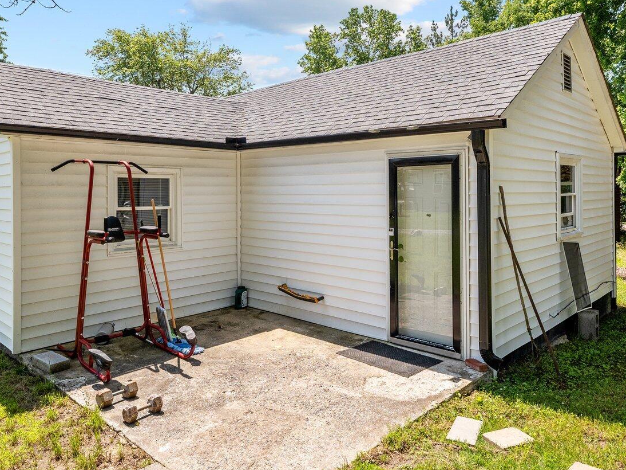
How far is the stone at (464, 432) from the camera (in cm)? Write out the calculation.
Edges: (449, 428), (479, 435)
Real span ≈ 23.8 cm
Apparent span = √((479 − 449)² + (435 − 428)²) = 31 px
Focal length ≈ 460 px
Distance = focal length × real span / apparent span = 460 × 23.8 / 31 = 353.2 cm
